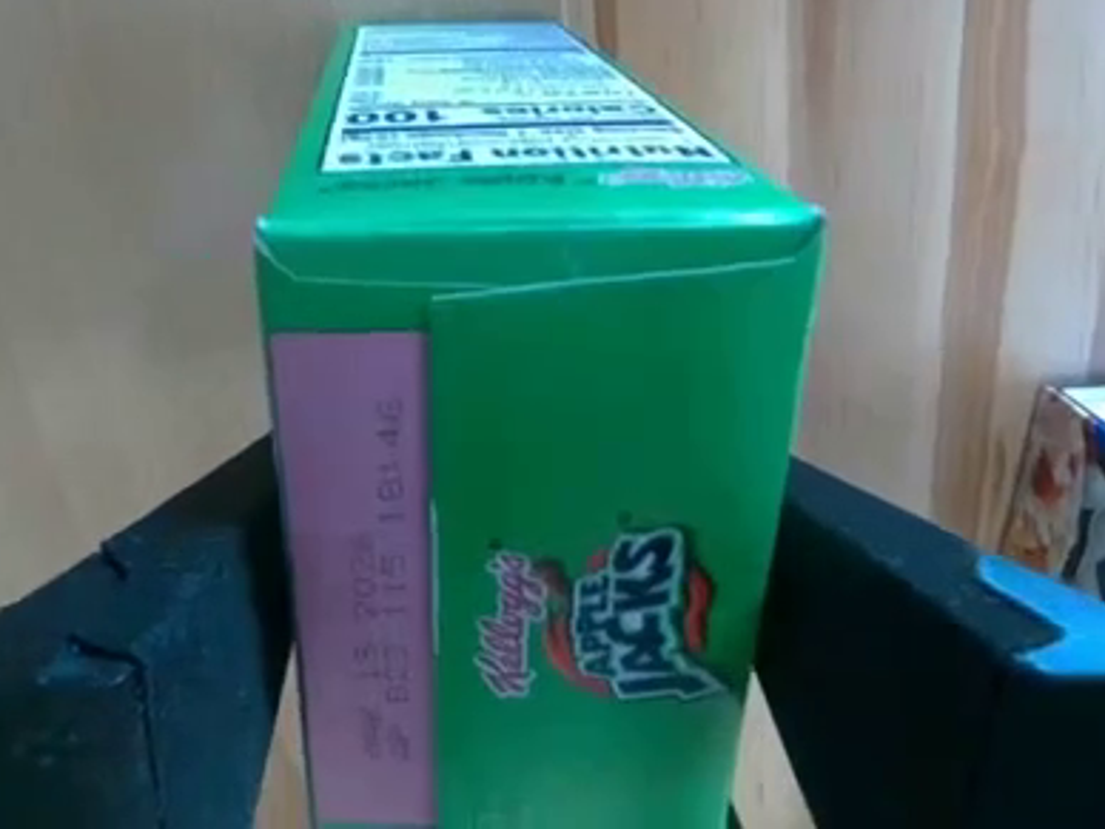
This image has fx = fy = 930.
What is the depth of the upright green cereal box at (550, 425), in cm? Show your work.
Actual size ≈ 4.2 cm
Edge pixels: (274, 425), (795, 425)
Apparent size = 795 − 274 = 521 px
Depth = focal length × actual size ÷ apparent size = 930 × 4.2 ÷ 521 = 7.5 cm
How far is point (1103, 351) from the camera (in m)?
0.267
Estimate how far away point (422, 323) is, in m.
0.071
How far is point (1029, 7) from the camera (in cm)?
22.6
